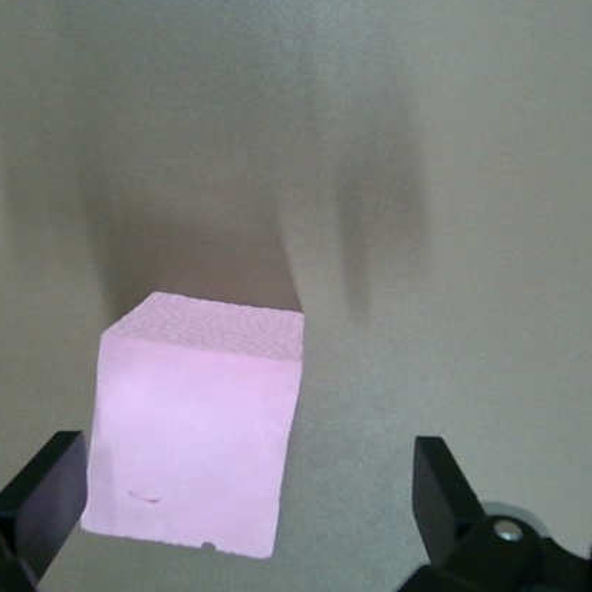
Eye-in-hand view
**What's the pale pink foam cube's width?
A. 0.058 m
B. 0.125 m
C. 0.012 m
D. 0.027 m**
A

